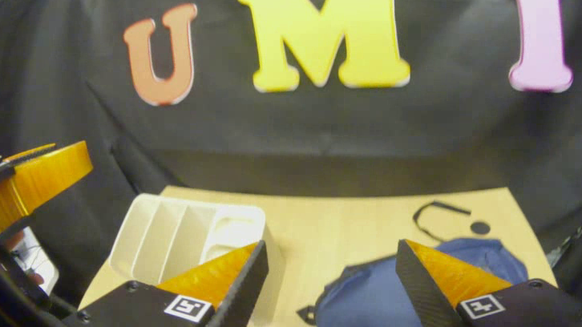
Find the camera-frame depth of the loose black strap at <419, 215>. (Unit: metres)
I'd say 0.595 m.
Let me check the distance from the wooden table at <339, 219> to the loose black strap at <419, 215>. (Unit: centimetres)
Looks like 21.0 cm.
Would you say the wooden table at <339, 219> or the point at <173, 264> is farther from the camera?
The wooden table at <339, 219> lies farther out.
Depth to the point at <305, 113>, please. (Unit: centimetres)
It's roughly 57.8 cm from the lens.
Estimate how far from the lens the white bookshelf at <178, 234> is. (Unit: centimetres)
It's about 46.7 cm away.
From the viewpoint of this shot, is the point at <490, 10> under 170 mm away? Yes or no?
No.
